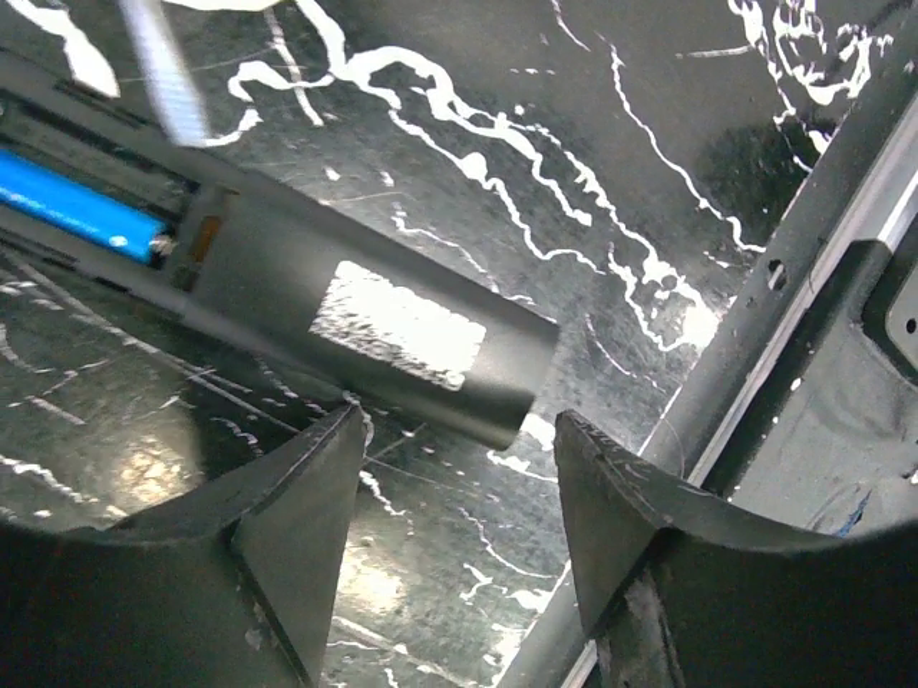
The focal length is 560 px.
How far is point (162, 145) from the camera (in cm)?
12.1
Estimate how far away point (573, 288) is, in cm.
17.3
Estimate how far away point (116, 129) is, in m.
0.119
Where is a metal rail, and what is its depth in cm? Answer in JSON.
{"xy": [803, 287], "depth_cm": 21.4}
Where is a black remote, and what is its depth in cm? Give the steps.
Location: (373, 316)
Endpoints: (215, 336), (285, 187)
Size in pixels = √((285 − 215)² + (336 − 187)²) = 165 px
True size ≈ 3.8 cm
Depth = focal length × true size ÷ size in pixels = 560 × 3.8 ÷ 165 = 12.9 cm
